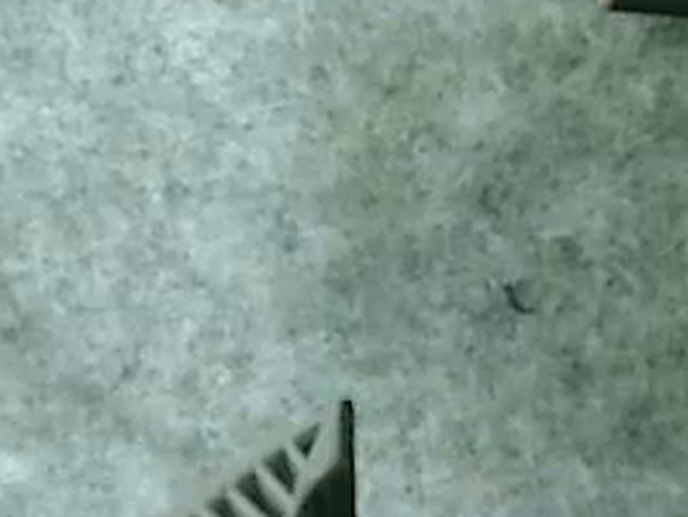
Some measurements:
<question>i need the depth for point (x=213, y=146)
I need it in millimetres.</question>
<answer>Around 136 mm</answer>
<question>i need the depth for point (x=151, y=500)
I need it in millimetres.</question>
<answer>Around 142 mm</answer>
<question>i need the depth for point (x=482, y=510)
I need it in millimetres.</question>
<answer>Around 137 mm</answer>
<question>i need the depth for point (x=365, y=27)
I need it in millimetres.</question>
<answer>Around 132 mm</answer>
